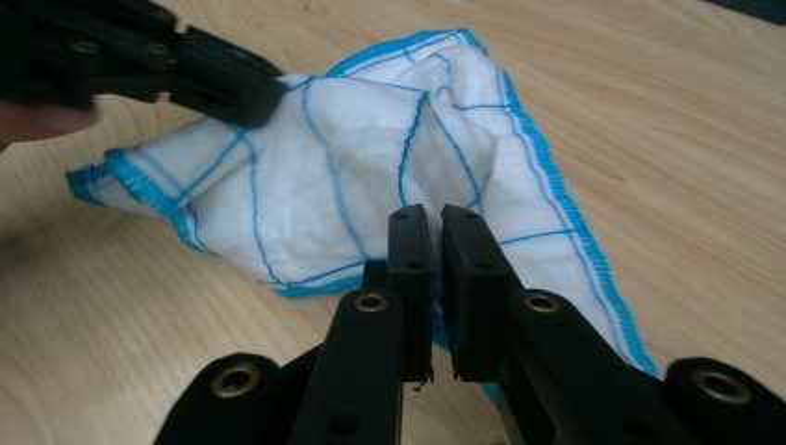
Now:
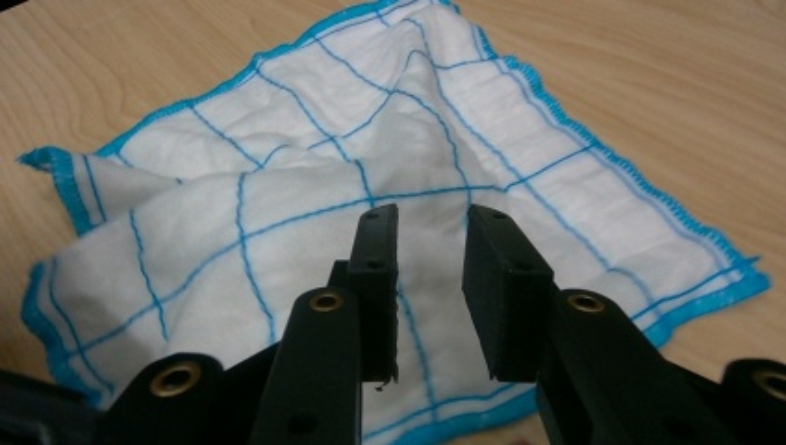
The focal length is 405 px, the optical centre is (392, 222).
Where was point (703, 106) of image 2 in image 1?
[744, 159]
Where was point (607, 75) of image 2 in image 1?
[645, 122]
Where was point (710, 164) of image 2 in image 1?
[754, 222]
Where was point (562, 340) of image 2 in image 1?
on the gripper
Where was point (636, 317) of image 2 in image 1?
hidden
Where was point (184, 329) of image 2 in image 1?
hidden
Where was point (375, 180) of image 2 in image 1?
hidden
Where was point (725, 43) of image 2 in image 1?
[765, 92]
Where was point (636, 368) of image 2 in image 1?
on the gripper
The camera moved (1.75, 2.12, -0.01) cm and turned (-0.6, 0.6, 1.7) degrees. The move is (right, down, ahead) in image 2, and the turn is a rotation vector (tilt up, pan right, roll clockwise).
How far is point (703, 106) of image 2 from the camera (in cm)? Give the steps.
Same point in image 1: (744, 159)
Lens distortion: small
Corrected for the turn = (744, 159) rotated by (0.6, -0.6, -1.7) degrees = (735, 145)
Shift in y = 145 − 106 = 39 px
Pixels from centre = 145 − 222 = -77 px
Depth = (focal length × move down − pixels from centre × move ahead) / shift = (405 × 2.12 − (-77) × (-0.01)) / 39 = (858.6 − 0.77) / 39 = 857.83 / 39 = 22.0 cm
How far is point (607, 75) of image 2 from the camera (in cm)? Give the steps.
Same point in image 1: (645, 122)
Lens distortion: small
Corrected for the turn = (645, 122) rotated by (0.6, -0.6, -1.7) degrees = (637, 111)
Shift in y = 111 − 75 = 36 px
Pixels from centre = 111 − 222 = -111 px
Depth = (focal length × move down − pixels from centre × move ahead) / shift = (405 × 2.12 − (-111) × (-0.01)) / 36 = (858.6 − 1.11) / 36 = 857.49 / 36 = 23.8 cm
